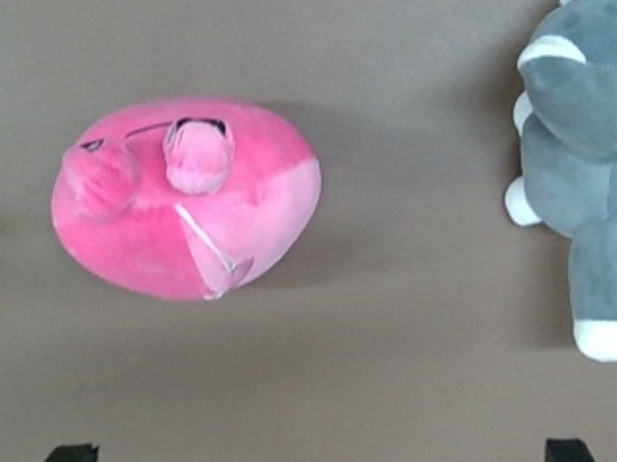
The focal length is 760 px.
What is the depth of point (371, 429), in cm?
64.4
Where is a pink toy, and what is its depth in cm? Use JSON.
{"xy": [183, 196], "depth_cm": 45.7}
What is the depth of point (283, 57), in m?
0.618
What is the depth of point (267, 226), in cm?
50.0
